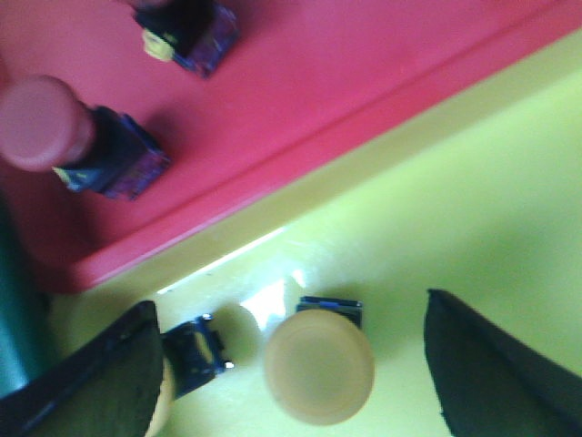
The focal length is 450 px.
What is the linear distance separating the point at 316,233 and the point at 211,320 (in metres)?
0.07

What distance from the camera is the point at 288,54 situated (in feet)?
0.81

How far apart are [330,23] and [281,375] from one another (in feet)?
0.60

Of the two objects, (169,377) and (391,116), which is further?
(391,116)

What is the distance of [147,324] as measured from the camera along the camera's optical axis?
0.10 m

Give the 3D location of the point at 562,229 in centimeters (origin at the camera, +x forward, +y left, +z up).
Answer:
(21.6, -13.1, -1.0)

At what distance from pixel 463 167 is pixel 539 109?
0.05 metres

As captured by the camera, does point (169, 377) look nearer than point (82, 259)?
Yes

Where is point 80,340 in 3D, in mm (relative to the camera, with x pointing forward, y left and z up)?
(213, 98, -62)

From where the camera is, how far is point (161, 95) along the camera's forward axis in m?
0.26

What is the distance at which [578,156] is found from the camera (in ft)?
0.72

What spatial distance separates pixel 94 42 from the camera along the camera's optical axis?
26.6 cm

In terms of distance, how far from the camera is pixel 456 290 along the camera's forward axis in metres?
0.22

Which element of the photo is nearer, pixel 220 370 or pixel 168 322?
pixel 220 370

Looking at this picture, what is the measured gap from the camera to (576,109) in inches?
8.72

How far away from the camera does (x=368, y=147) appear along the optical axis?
208mm

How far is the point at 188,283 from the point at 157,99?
105 millimetres

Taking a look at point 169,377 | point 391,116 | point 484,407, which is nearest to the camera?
point 484,407

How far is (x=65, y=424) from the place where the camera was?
69 millimetres

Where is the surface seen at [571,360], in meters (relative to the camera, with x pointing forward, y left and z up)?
(0.208, -0.131, -0.070)

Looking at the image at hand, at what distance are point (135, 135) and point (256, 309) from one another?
0.351ft

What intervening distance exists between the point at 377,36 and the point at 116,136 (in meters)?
0.14

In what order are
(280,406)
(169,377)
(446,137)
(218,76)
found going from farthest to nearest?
(218,76), (446,137), (169,377), (280,406)
